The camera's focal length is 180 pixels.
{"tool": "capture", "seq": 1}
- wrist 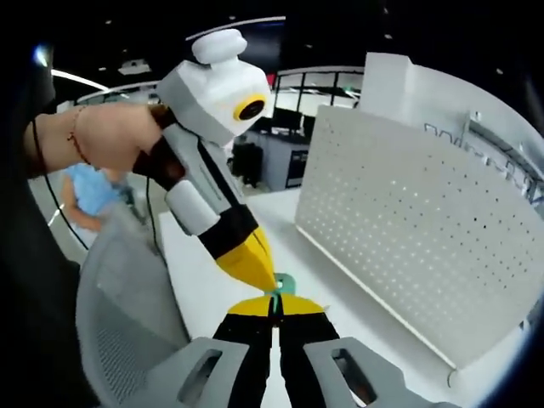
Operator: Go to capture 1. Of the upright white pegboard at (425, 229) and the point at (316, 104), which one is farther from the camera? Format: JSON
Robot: {"estimate": "point at (316, 104)"}
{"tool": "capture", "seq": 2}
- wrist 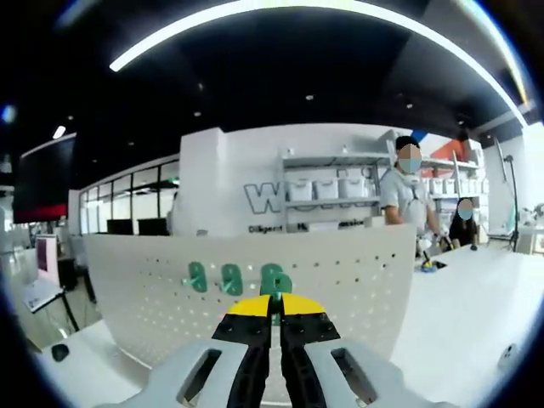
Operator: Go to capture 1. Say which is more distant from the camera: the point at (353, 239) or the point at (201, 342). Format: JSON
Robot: {"estimate": "point at (353, 239)"}
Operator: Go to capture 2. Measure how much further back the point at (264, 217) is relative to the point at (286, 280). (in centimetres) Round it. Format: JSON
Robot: {"estimate_cm": 263}
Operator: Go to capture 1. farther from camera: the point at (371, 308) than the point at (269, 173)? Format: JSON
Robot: {"estimate": false}
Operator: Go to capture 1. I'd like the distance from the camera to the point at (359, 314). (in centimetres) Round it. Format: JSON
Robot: {"estimate_cm": 31}
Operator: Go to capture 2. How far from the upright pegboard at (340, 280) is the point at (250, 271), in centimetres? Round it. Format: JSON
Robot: {"estimate_cm": 11}
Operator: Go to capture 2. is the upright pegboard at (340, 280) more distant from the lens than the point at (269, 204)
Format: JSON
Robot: {"estimate": false}
